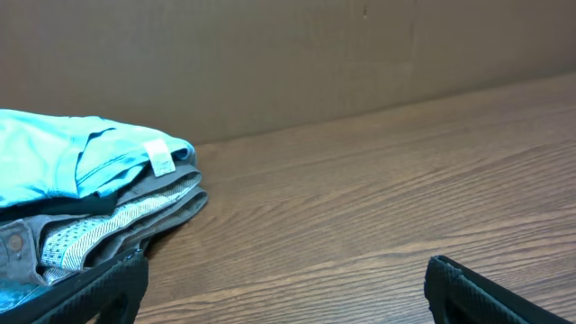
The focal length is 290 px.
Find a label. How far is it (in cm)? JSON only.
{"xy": [157, 148], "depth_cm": 37.5}
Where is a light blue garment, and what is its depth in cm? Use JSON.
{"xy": [73, 157], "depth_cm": 30.8}
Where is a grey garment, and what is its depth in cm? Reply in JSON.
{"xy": [21, 232], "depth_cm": 25.9}
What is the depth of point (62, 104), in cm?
52.4
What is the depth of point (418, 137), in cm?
51.4
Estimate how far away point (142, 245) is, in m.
0.327
